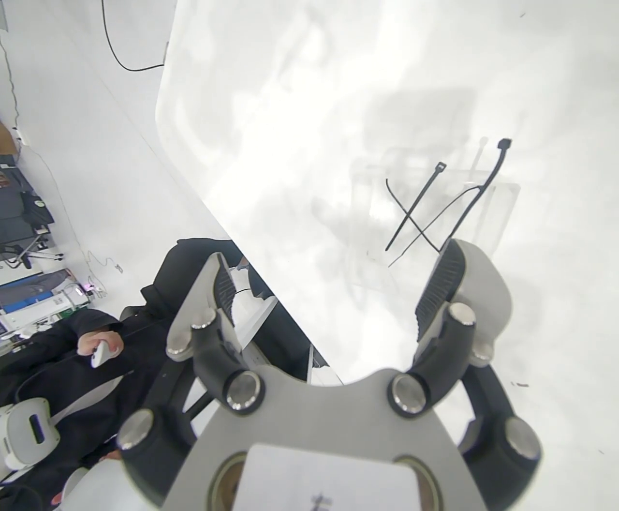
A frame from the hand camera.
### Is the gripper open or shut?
The gripper is open.

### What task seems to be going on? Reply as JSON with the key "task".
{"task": "picking up zip ties from a table"}

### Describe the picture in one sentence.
A two-fingered robot gripper is held over a white table with some black zip ties on it, while a person in dark clothes is partly visible at the lower left.

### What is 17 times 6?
102

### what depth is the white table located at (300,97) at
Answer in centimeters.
18.6

